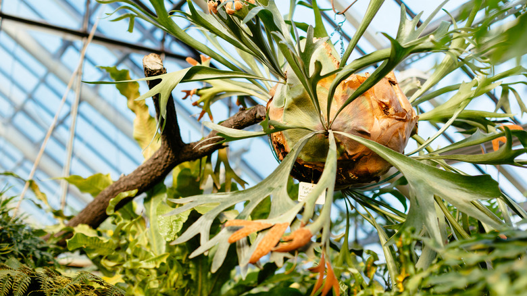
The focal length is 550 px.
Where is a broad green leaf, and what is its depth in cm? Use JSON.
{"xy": [183, 78], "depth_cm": 172.4}
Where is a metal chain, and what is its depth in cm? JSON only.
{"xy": [340, 33], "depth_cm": 212.2}
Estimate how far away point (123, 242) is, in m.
2.435
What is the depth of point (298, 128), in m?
1.610
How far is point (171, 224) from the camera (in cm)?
217.9
